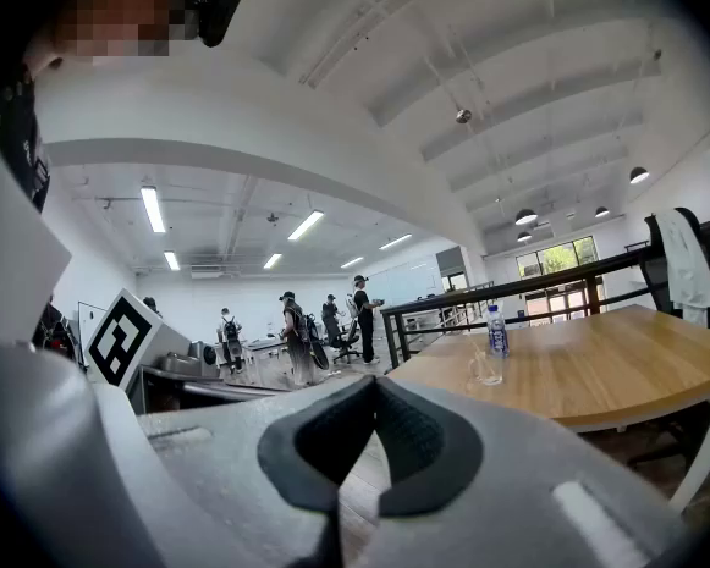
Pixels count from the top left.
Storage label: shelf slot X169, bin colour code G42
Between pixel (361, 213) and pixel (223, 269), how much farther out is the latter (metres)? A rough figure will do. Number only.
0.7
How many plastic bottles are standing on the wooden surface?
One
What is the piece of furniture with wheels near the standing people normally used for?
Sitting on
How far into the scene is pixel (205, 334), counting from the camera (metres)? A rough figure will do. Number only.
4.7
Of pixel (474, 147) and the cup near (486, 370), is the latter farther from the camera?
No.
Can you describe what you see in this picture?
A wide-angle view from behind gripper jaws shows a white-walled workspace with several people standing in the background and a wooden table on the right.
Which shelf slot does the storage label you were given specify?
The label specifies shelf slot X169.
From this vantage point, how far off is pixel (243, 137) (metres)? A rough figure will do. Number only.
1.1
